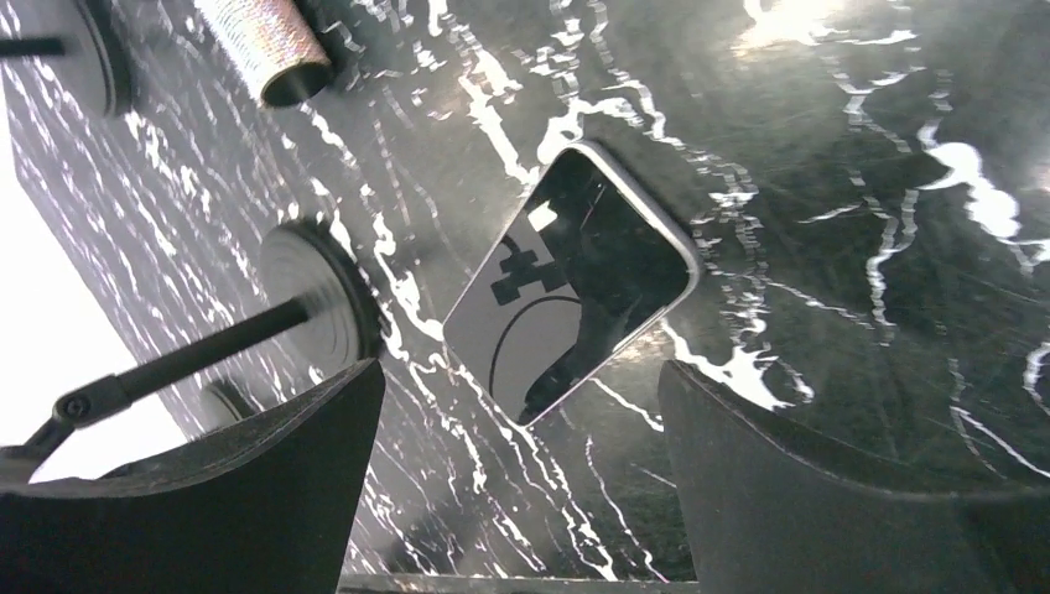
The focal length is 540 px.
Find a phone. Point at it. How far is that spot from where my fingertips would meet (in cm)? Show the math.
Where the fingertips would meet: at (519, 374), depth ≈ 14.9 cm
Phone: at (588, 269), depth ≈ 21.6 cm
Ahead = object depth - fingertip depth = 21.6 - 14.9 = 6.7 cm
Right of the fingertips ≈ 2.7 cm
Down from the fingertips ≈ -3.3 cm
Distance = sqrt(ahead^2 + right^2 + down^2) = sqrt(6.7^2 + 2.7^2 + (-3.3)^2) = 7.9 cm
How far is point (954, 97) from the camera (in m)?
0.133
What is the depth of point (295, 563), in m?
0.094
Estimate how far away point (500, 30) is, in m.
0.203
